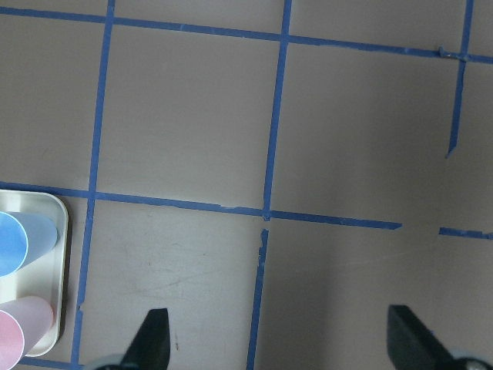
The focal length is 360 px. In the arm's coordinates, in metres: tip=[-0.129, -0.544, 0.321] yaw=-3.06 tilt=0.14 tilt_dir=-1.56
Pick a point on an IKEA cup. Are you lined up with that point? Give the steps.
IKEA cup: at (28, 234)
Where the gripper would land: (258, 236)
Error right in the picture ≈ -0.265 m
Error up in the picture ≈ 0.017 m
Picture right, in the arm's axes = (cos(yaw), sin(yaw)) = (cos(-3.06), sin(-3.06)) = (-0.997, -0.082)
Picture up, in the arm's axes = (-sin(yaw), cos(yaw)) = (0.082, -0.997)
Move = error right · picture right + error up · picture up = -0.265 · (-0.997, -0.082) + 0.017 · (0.082, -0.997) = (0.266, 0.005) m
Target = tip + move = (-0.129, -0.544) + (0.266, 0.005) = (0.137, -0.539) m
Length of the move = √(0.266² + 0.005²) = 0.266 m
Lined up (within 0.02 m)? 0.266 ≥ 0.02, so no
